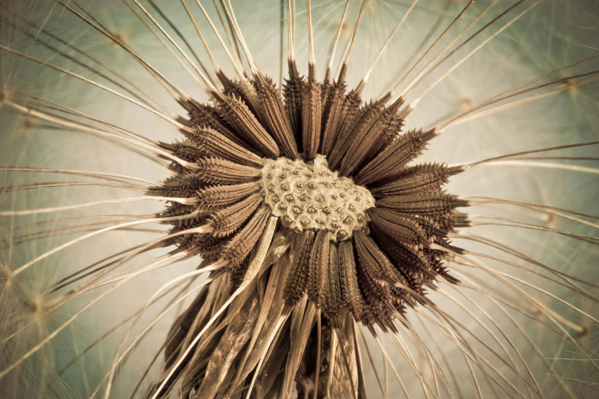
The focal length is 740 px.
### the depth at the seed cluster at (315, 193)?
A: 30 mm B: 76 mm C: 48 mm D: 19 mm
A

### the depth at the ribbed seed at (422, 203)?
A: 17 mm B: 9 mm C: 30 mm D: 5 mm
C

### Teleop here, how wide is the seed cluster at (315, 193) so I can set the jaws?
12 mm

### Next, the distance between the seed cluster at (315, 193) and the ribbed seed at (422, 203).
4 mm

